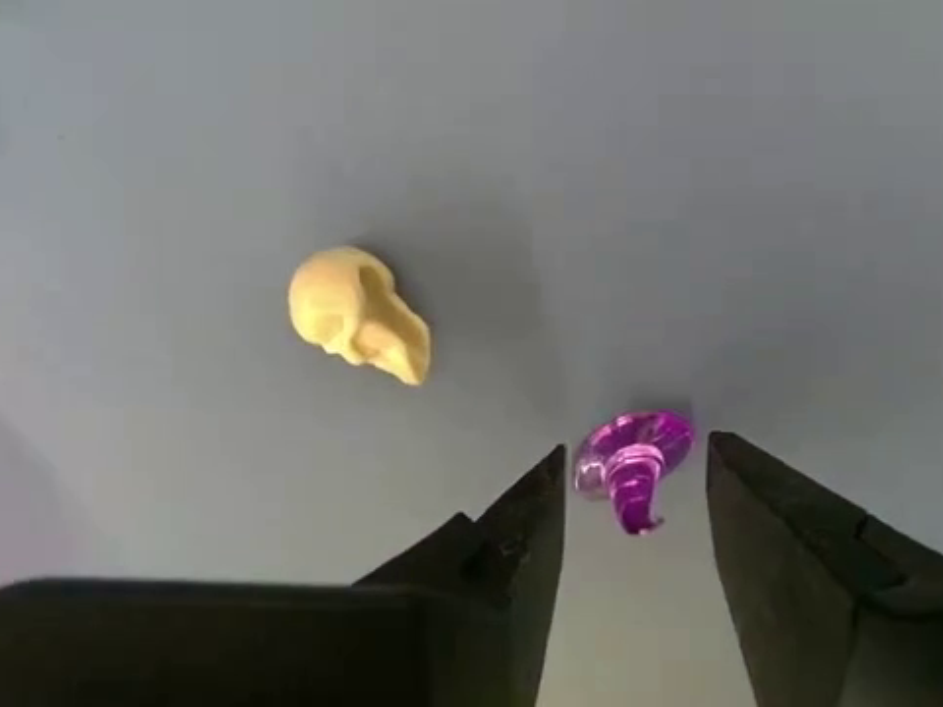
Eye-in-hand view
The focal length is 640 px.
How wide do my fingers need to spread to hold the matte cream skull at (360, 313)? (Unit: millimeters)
16

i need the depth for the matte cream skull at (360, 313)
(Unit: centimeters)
9.5

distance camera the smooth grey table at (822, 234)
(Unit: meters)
0.098

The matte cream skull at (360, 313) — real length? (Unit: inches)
0.9

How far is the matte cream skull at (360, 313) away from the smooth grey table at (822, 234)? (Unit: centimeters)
7.2

